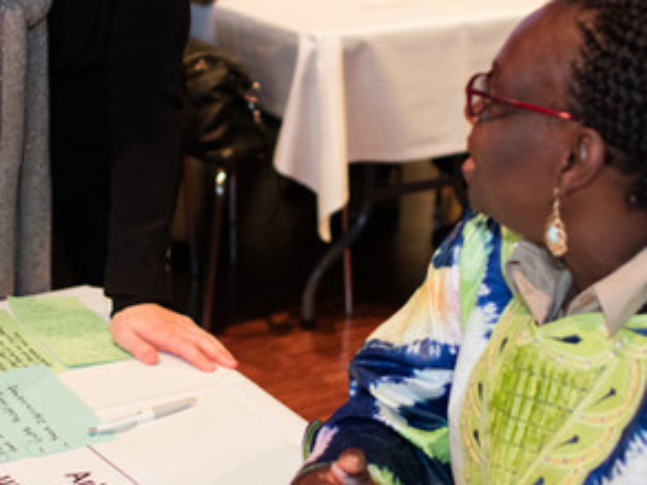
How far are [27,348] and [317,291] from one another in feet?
7.47

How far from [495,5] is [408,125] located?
1.44 ft

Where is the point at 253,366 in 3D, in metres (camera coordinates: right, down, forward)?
(-0.18, 0.32, 3.40)

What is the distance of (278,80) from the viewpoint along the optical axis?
136 inches

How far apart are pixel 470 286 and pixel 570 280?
11cm

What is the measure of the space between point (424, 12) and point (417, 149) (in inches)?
14.5

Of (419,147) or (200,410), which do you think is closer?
(200,410)

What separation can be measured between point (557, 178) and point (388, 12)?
2.41 m

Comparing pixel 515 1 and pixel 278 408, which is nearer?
pixel 278 408

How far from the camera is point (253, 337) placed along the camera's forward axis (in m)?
3.57

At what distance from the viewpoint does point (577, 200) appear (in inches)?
46.8

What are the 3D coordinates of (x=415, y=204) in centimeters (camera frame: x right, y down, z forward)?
(32, -13, 463)

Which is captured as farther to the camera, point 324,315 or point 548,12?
point 324,315

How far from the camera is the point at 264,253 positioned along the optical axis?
13.6ft

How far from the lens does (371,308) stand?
3772mm

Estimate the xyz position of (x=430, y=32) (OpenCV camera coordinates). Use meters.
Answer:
(0.28, -0.55, 3.42)

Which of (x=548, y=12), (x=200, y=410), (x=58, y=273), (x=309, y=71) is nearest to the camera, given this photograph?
(x=548, y=12)

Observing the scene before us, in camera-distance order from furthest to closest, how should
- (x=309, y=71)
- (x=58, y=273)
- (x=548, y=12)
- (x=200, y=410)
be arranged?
(x=309, y=71), (x=58, y=273), (x=200, y=410), (x=548, y=12)

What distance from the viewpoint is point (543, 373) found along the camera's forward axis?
121cm

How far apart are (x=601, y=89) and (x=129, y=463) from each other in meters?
0.61

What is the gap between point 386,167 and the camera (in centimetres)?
463

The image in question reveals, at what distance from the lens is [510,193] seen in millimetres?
1209

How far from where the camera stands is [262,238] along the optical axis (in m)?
4.29
